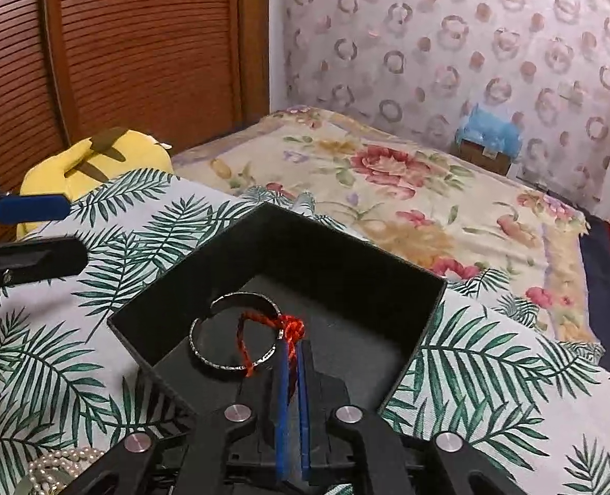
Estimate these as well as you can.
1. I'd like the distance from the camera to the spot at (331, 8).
159.3 centimeters
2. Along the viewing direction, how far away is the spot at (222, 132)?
121.8 centimeters
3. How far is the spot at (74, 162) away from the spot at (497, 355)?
75.0 centimeters
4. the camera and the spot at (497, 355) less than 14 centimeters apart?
no
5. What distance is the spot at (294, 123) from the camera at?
121.2 centimeters
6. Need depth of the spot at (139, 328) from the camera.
15.3 centimeters
